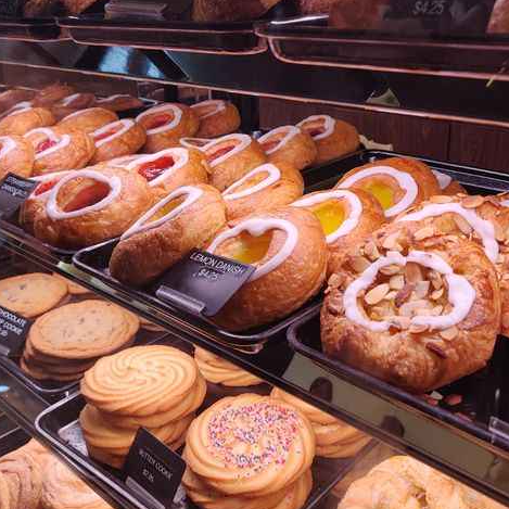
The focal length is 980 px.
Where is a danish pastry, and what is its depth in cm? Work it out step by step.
Location: (414, 309)
Edge pixels: (320, 318), (500, 301)
Apparent size = √((500 - 320)² + (318 - 301)²) = 181 px
Physical size ≈ 10.9 cm
Distance = focal length · physical size / apparent size = 980 · 10.9 / 181 = 59.0 cm
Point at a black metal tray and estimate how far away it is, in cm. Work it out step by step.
Location: (186, 318)
Edge pixels: (73, 264), (312, 318)
Apparent size = √((312 - 73)² + (318 - 264)²) = 245 px
Physical size ≈ 16.9 cm
Distance = focal length · physical size / apparent size = 980 · 16.9 / 245 = 67.6 cm
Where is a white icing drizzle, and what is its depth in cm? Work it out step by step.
Location: (423, 258)
Edge pixels: (344, 293), (475, 292)
Apparent size = √((475 - 344)² + (293 - 292)²) = 131 px
Physical size ≈ 7.9 cm
Distance = focal length · physical size / apparent size = 980 · 7.9 / 131 = 59.1 cm
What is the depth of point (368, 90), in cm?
65.1
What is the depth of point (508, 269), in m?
0.637
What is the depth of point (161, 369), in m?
0.915
